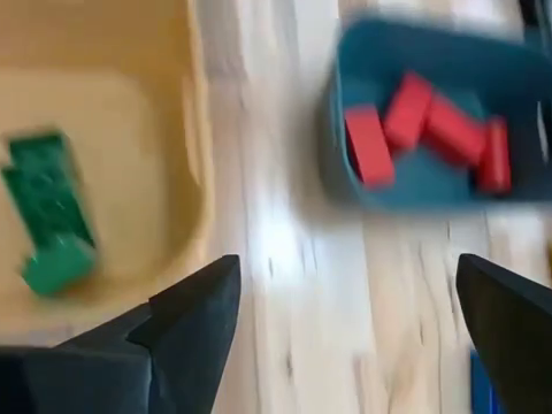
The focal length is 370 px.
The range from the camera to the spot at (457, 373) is 12.0 inches.
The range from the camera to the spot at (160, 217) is 11.1 inches.
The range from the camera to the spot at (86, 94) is 11.3 inches.
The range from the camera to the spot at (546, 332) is 2.6 inches.
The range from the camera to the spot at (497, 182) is 12.4 inches.
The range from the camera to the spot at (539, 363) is 2.6 inches.
